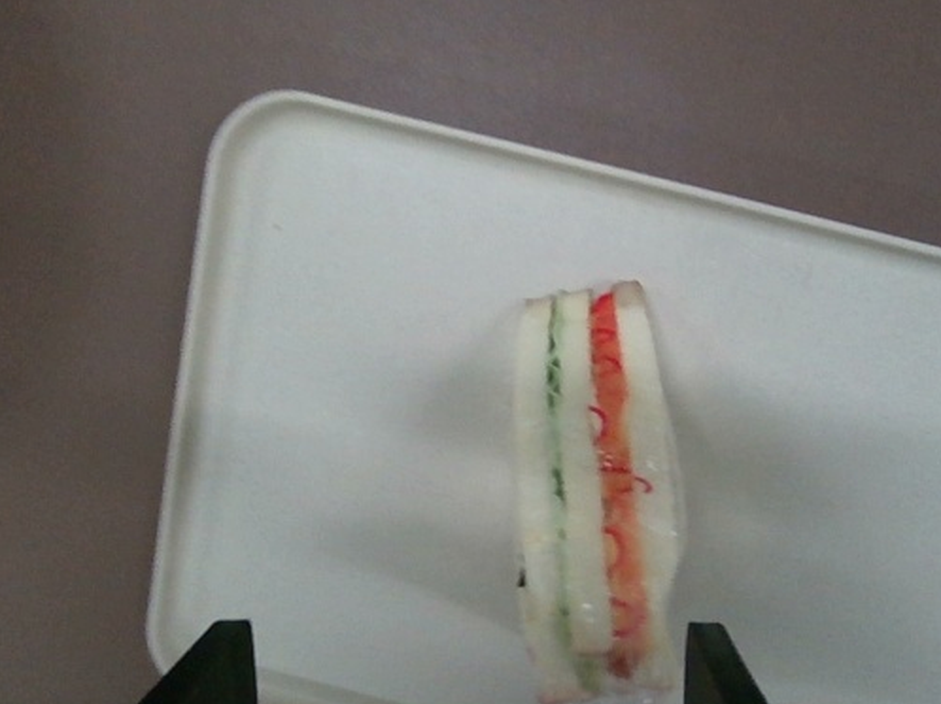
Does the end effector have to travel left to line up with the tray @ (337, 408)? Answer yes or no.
yes
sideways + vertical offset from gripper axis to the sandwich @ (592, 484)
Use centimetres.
right: 3.2; up: 1.4
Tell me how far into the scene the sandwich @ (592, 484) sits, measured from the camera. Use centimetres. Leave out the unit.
23.1
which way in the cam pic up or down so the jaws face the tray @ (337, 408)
up
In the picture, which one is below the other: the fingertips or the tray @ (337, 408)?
the fingertips
